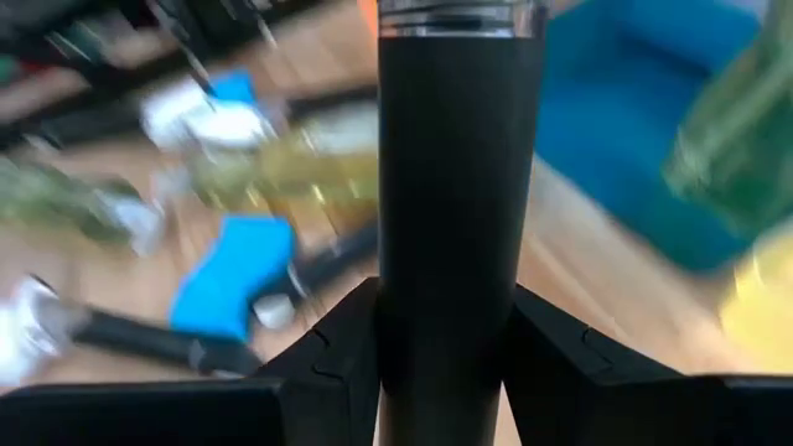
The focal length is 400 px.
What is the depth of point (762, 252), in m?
0.20
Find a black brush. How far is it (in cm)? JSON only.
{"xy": [452, 186], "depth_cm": 6.9}
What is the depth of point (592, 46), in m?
0.41
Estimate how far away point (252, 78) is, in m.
0.53
